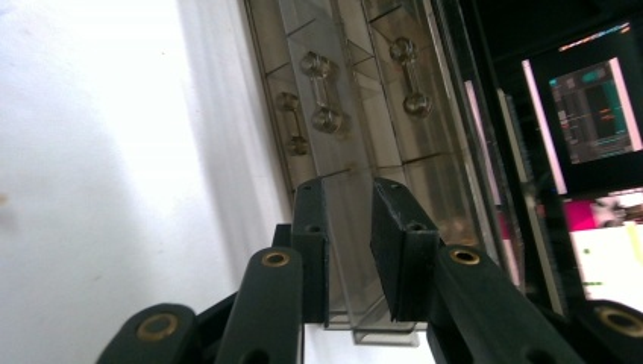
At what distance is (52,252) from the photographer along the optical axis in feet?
0.325

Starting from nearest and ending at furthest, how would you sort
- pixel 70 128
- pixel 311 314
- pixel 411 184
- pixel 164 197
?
pixel 311 314 < pixel 70 128 < pixel 164 197 < pixel 411 184

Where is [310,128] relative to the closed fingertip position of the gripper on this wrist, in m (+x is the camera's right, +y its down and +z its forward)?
(-0.014, -0.031, 0.037)

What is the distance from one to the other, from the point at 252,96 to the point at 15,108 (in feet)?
0.353

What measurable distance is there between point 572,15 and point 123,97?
1.475 m

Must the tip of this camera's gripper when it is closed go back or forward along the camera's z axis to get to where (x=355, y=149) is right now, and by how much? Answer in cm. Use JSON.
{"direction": "forward", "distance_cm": 3.6}

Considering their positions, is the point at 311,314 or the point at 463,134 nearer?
the point at 311,314

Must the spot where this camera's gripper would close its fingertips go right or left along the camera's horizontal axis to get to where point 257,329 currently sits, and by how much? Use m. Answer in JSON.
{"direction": "left", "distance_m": 0.019}

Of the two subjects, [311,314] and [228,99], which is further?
[228,99]

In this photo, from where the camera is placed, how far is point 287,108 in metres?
0.184

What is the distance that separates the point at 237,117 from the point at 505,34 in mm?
1375

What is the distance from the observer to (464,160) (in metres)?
0.143

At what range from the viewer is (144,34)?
0.141m

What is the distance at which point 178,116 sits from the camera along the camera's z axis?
0.477 feet

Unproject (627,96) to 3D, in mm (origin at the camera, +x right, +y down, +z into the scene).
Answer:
(1011, -282, 1083)

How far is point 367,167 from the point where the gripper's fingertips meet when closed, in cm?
4.2

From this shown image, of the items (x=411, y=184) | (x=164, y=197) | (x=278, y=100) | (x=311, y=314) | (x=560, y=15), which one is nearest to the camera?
(x=311, y=314)

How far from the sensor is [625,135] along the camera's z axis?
1094 mm

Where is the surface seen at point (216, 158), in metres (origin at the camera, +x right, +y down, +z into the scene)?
(-0.050, -0.011, 0.158)

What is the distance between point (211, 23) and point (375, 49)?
3.48 inches

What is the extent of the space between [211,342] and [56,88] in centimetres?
10.3

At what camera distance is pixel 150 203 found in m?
0.127

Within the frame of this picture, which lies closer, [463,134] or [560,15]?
[463,134]

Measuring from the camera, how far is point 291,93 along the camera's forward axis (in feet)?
0.610

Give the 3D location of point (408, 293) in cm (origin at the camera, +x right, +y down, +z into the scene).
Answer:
(2.1, 2.6, 7.8)

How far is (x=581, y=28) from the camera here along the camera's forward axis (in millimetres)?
1105

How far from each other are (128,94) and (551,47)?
142.8 cm
